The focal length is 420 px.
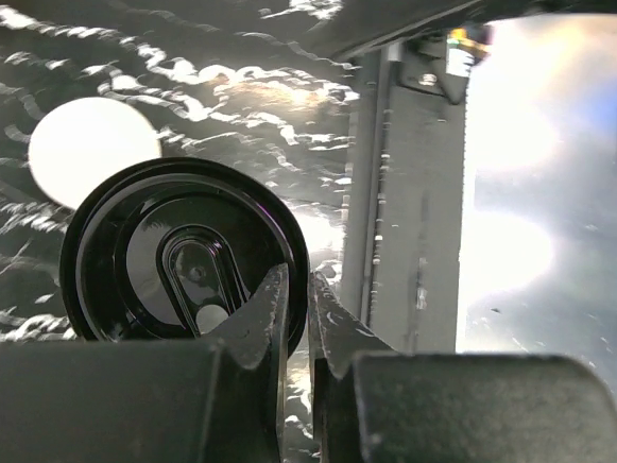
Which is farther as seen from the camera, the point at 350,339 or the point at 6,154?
the point at 6,154

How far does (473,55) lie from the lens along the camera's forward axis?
21.97 inches

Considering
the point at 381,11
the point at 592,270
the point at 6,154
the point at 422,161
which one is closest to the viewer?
the point at 381,11

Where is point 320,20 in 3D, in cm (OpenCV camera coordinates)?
(1.4, -25.3, 49.1)

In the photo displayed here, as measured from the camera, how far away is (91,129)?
32.2 centimetres

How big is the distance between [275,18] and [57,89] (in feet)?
0.802

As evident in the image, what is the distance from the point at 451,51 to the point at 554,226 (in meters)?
0.282

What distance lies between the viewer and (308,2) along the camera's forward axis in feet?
1.600

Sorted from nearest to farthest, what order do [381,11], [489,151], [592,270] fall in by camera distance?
[381,11] < [489,151] < [592,270]

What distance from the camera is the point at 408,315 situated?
0.492 metres

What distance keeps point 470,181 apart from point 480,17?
16.85 inches

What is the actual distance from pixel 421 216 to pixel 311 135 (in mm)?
166

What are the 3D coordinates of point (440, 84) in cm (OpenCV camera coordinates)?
(17.0, -19.0, 53.2)

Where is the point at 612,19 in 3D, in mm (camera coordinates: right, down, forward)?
(487, -340, 656)

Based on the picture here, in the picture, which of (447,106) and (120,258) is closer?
(120,258)

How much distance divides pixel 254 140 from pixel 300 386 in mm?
271

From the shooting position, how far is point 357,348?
0.266 feet

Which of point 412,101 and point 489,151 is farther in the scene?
point 489,151

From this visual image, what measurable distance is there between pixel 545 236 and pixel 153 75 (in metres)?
0.538

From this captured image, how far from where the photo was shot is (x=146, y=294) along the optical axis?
16.3cm

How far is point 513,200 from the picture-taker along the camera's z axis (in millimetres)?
560

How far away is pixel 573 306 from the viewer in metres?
0.577

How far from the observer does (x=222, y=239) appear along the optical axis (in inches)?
6.08
